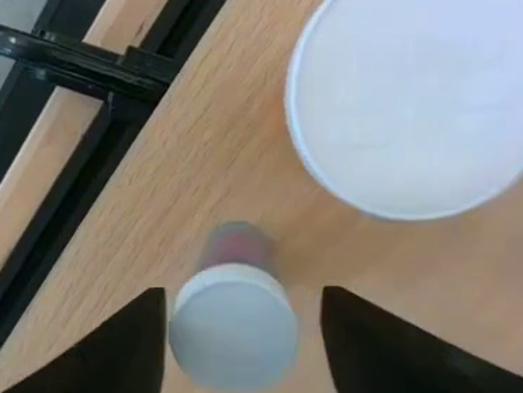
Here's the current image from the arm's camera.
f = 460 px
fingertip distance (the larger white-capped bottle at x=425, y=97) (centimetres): 5.8
